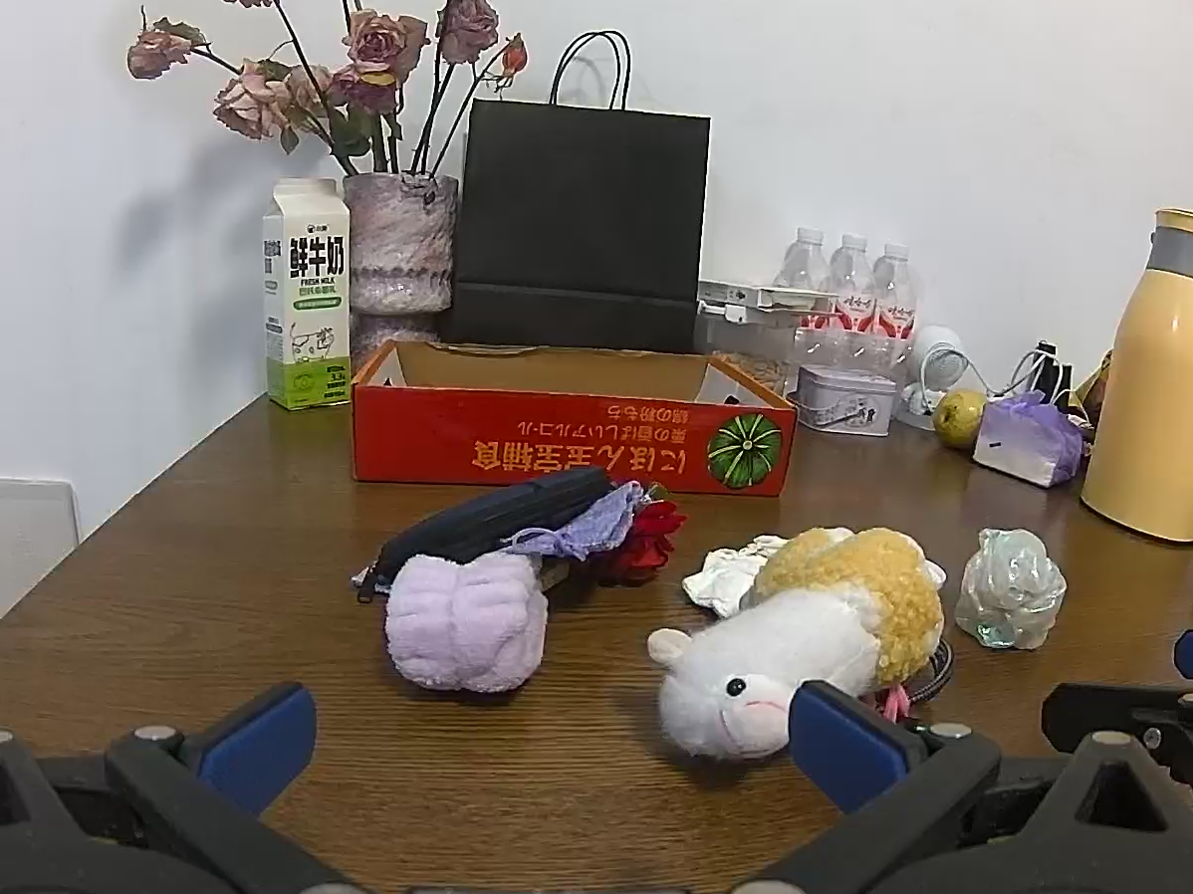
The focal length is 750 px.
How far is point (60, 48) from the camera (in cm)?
69.2
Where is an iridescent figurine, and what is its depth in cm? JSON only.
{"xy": [1011, 588], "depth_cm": 33.5}
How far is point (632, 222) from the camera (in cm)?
73.1
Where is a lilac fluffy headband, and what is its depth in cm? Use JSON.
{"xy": [468, 623], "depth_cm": 27.6}
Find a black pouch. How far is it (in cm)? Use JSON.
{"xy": [498, 514], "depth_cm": 36.0}
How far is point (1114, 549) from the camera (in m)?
0.511
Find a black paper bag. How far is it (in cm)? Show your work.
Location: (583, 225)
Edge pixels: (456, 220), (701, 238)
Apparent size = sqrt((701 - 456)**2 + (238 - 220)**2) = 246 px
True size ~ 25.4 cm
Distance from the camera = focal length * true size / apparent size = 750 * 25.4 / 246 = 77.4 cm
